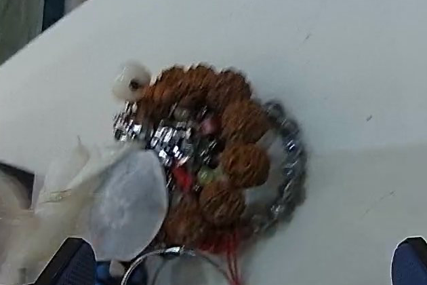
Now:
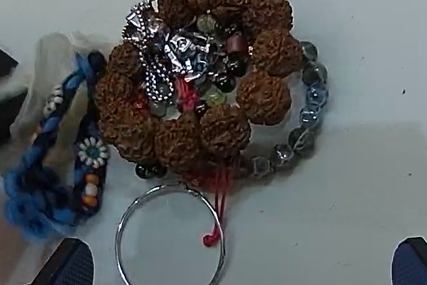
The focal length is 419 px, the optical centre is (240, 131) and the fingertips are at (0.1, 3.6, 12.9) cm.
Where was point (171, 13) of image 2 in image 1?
[149, 112]
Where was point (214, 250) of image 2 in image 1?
out of view
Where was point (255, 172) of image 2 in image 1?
[256, 229]
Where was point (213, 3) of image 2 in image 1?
[178, 96]
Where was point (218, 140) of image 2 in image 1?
[218, 214]
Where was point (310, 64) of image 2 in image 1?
[278, 122]
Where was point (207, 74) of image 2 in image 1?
[195, 155]
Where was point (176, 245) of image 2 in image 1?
out of view
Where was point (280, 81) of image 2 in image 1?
[254, 147]
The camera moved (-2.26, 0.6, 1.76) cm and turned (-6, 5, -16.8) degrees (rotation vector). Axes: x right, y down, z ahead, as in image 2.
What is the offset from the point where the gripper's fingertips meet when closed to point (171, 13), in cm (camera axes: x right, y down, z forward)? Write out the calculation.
In image 1: (149, 112)
Lens distortion: small
Without the rotation = (149, 112) rotated by (6, -5, 16.8) degrees = (125, 35)
Parallax in x = 125 − 171 = -46 px
Pixels from centre = 125 − 240 = -115 px
Depth = (focal length × move right − pixels from centre × move ahead) ÷ parallax = (419 × (-2.26) − (-115) × 1.76) ÷ (-46) = (-946.94 − (-202.4)) ÷ (-46) = -744.54 ÷ (-46) = 16.2 cm
Right of the camera ≈ -2.8 cm
Down from the camera ≈ -4.7 cm
From the fingertips = (right, down, depth) − fingertips = (-2.8, -4.7, 16.2) − (0.1, 3.6, 12.9) = (-2.9, -8.3, 3.3) cm
Between the fingers? no
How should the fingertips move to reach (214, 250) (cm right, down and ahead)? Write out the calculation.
In image 1: out of view, so can't triangulate
Estimated depth ≈ 15.8 cm
Right of the camera = (x − centre x) × depth ÷ focal length = (214 − 240) × 15.8 ÷ 419 = -1.0 cm
Down from the camera = (y − centre y) × depth ÷ focal length = (250 − 131) × 15.8 ÷ 419 = 4.5 cm
From the fingertips = (right, down, depth) − fingertips = (-1.0, 4.5, 15.8) − (0.1, 3.6, 12.9) = (-1.1, 0.9, 2.9) cm
Between the fingers? no
